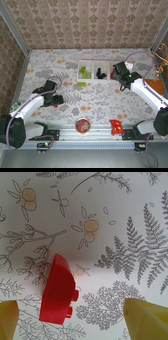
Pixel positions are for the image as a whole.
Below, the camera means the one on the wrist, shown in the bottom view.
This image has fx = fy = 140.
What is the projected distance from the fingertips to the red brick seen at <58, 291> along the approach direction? 0.008 m.
